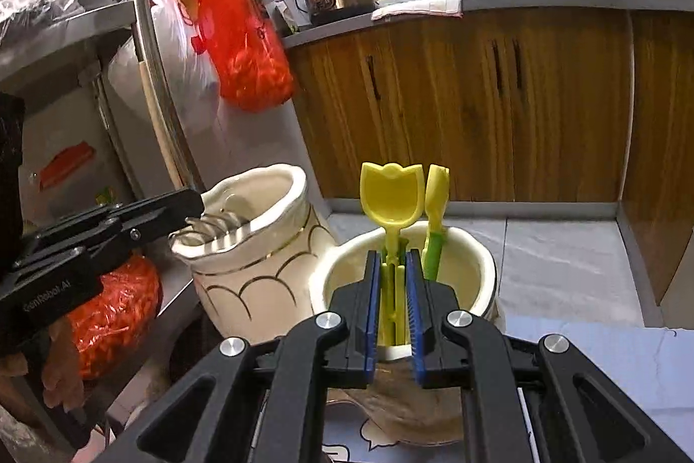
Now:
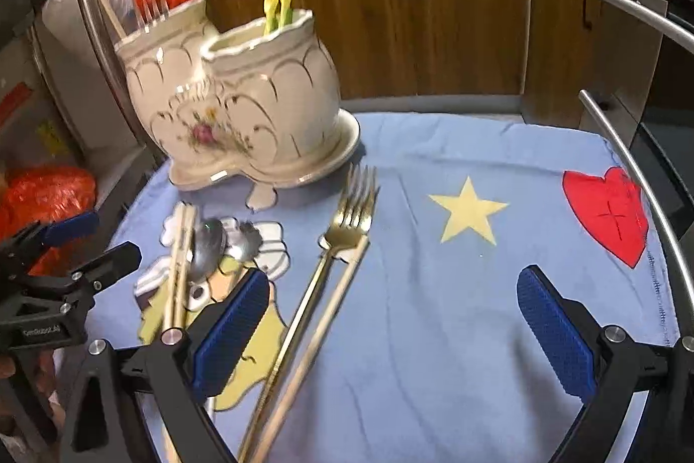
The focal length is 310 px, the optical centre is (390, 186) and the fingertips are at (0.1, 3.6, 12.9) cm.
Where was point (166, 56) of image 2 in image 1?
[258, 288]
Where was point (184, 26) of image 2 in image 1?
[286, 240]
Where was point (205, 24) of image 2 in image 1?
[311, 229]
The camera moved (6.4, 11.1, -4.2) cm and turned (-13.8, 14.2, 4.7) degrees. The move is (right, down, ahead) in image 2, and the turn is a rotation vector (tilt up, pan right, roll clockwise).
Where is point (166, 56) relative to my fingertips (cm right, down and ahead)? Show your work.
In image 1: (258, 288)
Lens distortion: too large to triangulate
Depth by eye ≈ 15.3 cm
Right of the camera ≈ -15.0 cm
Down from the camera ≈ -8.7 cm
From the fingertips = (right, down, depth) - fingertips = (-15.0, -8.7, 15.3) - (0.1, 3.6, 12.9) = (-15.1, -12.3, 2.4) cm
Between the fingers? no
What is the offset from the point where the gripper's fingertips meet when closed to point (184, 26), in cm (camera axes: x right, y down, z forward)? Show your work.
In image 1: (286, 240)
Lens distortion: too large to triangulate
Depth by eye ≈ 15.5 cm
Right of the camera ≈ -14.1 cm
Down from the camera ≈ -10.8 cm
From the fingertips = (right, down, depth) - fingertips = (-14.1, -10.8, 15.5) - (0.1, 3.6, 12.9) = (-14.2, -14.4, 2.6) cm
Between the fingers? no
